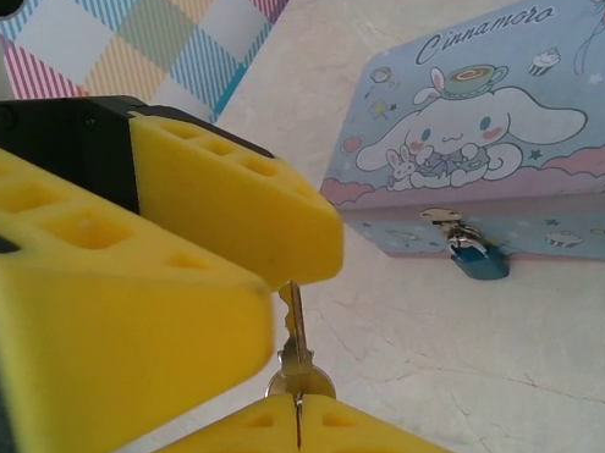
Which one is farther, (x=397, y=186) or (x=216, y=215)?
(x=397, y=186)

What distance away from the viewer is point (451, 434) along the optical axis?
26.1 centimetres

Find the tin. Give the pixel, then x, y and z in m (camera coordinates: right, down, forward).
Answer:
(493, 130), at (0.095, -0.048, 0.244)

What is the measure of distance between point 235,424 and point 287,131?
0.479 meters

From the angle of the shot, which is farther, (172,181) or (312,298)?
(312,298)

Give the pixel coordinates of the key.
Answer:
(293, 331)

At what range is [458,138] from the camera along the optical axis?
256 millimetres

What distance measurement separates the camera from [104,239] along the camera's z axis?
7.2 cm

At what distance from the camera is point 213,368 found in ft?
0.227

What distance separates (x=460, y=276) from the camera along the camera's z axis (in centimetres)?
30.4

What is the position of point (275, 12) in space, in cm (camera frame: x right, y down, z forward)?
(-4.4, -34.9, 79.0)

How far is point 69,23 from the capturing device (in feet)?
2.024

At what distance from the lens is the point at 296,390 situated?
0.331 feet

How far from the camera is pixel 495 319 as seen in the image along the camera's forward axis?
275mm

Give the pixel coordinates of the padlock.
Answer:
(478, 259)

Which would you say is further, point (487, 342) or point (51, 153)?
point (487, 342)

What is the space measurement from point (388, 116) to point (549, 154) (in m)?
0.112

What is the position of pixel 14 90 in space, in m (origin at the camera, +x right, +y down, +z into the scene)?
(-0.362, -0.170, 0.594)

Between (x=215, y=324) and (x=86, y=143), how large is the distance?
8.4 centimetres

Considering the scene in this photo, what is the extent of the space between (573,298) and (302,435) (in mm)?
229
